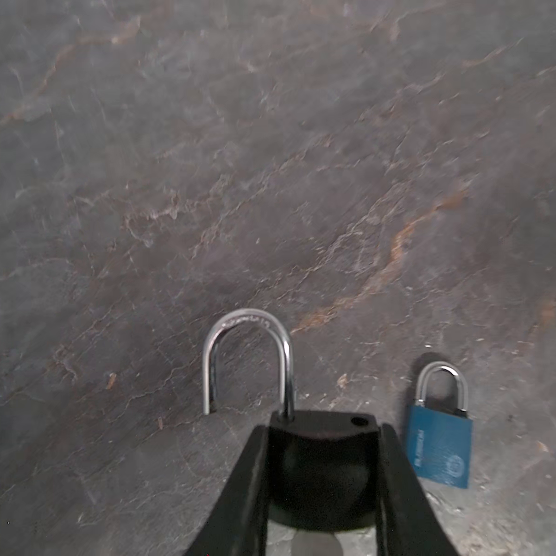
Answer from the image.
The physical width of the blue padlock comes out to 4 cm.
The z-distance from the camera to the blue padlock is 18 cm.
